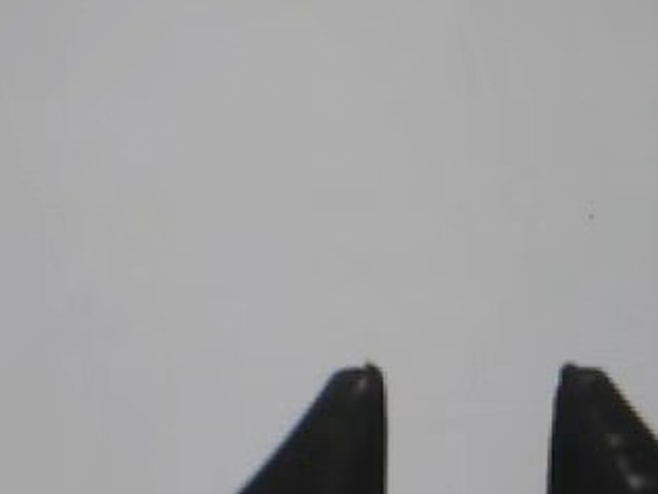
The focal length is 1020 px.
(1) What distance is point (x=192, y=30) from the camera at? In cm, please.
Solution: 49.9 cm
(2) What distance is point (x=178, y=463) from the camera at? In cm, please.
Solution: 36.0 cm
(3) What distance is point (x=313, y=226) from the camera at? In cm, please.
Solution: 42.0 cm
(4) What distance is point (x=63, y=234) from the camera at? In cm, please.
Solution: 42.4 cm
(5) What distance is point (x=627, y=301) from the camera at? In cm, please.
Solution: 39.0 cm
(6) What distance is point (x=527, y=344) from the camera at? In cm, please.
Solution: 37.9 cm
